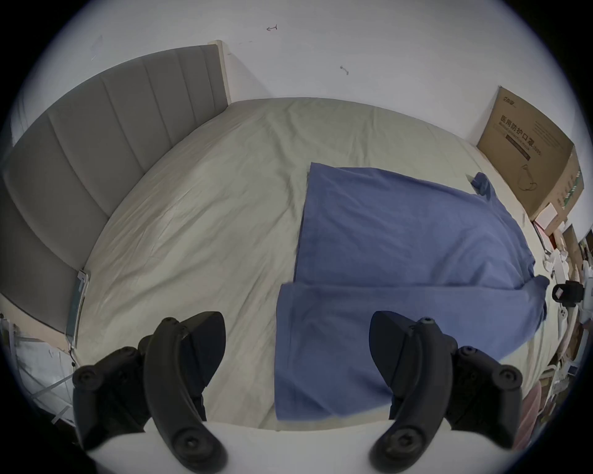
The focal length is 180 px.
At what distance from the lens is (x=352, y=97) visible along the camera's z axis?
0.65 meters

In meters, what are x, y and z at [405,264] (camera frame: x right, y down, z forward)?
(0.143, 0.035, 0.201)

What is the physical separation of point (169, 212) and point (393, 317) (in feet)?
1.12

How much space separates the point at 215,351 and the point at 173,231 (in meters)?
0.23

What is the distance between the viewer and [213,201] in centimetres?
26.4

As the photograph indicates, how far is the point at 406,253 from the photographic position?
210mm

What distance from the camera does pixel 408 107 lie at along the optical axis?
24.00 inches

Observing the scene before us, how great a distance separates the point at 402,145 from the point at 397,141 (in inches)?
0.77

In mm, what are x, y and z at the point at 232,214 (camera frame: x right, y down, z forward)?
(-95, -35, 248)

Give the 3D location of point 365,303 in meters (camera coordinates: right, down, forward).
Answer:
(0.075, 0.071, 0.174)

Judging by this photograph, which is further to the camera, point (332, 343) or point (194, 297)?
point (194, 297)

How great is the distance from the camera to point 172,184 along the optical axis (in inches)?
11.93

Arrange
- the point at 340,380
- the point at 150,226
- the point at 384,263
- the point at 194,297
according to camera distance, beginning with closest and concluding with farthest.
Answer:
1. the point at 340,380
2. the point at 194,297
3. the point at 384,263
4. the point at 150,226

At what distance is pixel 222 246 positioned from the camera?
8.55 inches

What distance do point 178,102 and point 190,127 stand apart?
0.367 ft

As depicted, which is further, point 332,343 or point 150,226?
point 150,226

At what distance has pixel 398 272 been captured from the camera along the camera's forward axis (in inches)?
7.64

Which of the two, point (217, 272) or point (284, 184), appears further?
point (284, 184)

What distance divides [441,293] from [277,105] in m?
0.79

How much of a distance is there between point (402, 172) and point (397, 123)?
0.40 metres

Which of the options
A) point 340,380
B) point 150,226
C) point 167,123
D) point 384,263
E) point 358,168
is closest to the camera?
point 340,380

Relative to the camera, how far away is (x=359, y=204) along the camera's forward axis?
0.845 feet

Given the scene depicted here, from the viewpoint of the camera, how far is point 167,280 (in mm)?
188
